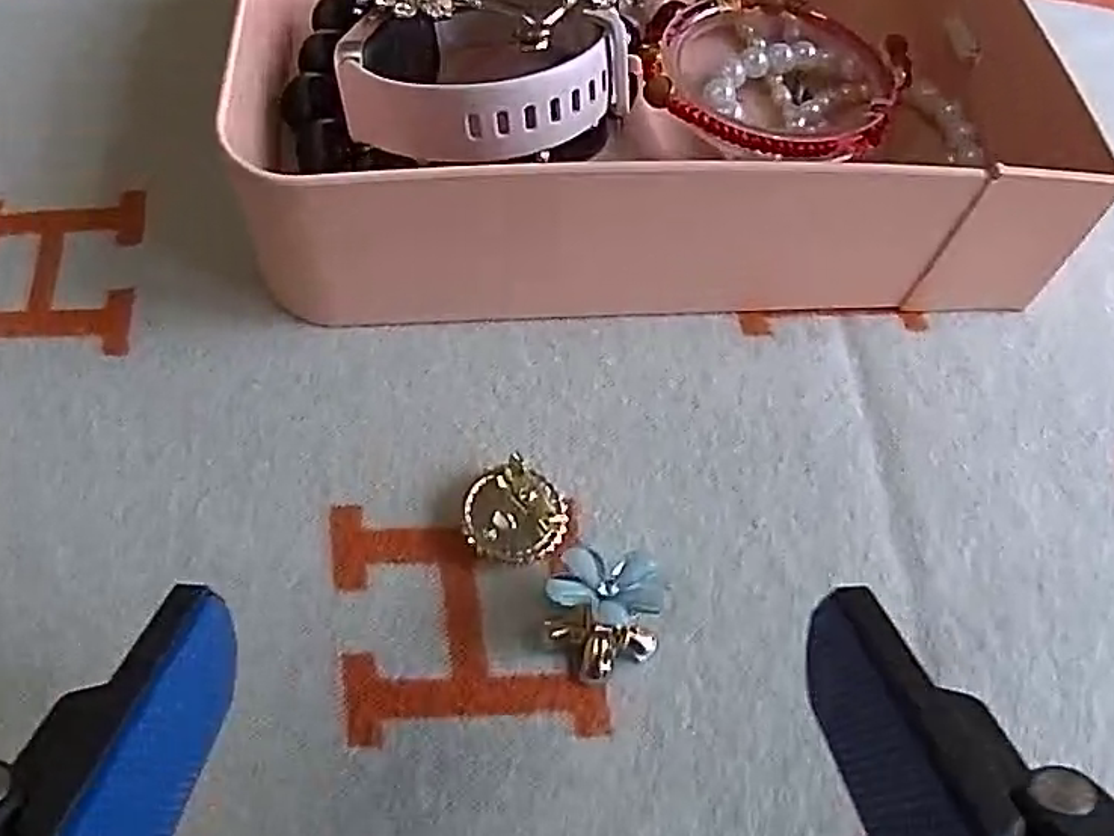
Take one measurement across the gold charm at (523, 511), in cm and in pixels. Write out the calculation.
Physical size ≈ 1.9 cm
Endpoints: (478, 559), (551, 482)
Size in pixels = √((551 - 478)² + (559 - 482)²) = 106 px
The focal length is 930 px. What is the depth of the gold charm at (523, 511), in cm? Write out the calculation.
Distance from the camera = focal length · physical size / size in pixels = 930 · 1.9 / 106 = 16.7 cm
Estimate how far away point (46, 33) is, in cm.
23.0
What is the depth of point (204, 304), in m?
0.189
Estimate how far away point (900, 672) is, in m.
0.087
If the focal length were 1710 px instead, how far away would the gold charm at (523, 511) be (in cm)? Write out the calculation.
Distance from the camera = focal length · physical size / size in pixels = 1710 · 1.9 / 106 = 30.7 cm
